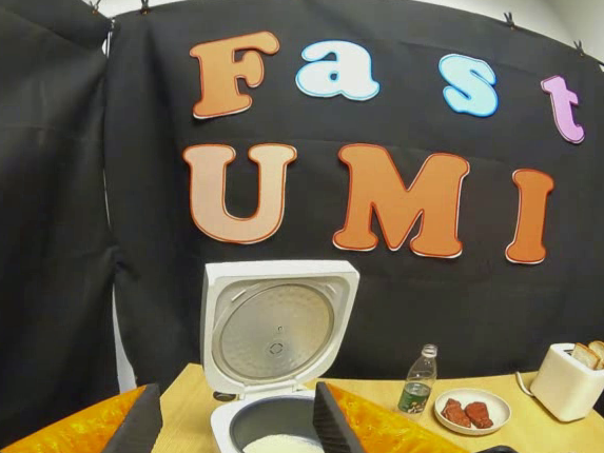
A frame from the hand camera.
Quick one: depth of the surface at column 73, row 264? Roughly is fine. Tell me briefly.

The surface at column 73, row 264 has a depth from the camera of 78 cm.

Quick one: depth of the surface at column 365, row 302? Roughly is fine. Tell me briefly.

The surface at column 365, row 302 has a depth from the camera of 88 cm.

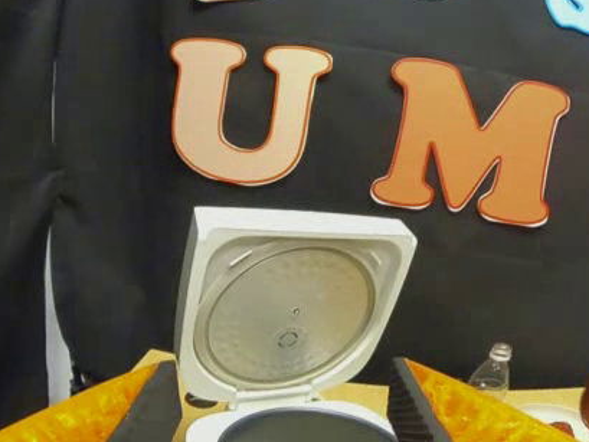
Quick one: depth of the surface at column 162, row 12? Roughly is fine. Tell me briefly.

The surface at column 162, row 12 has a depth from the camera of 82 cm.

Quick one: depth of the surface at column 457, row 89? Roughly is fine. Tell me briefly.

The surface at column 457, row 89 has a depth from the camera of 78 cm.

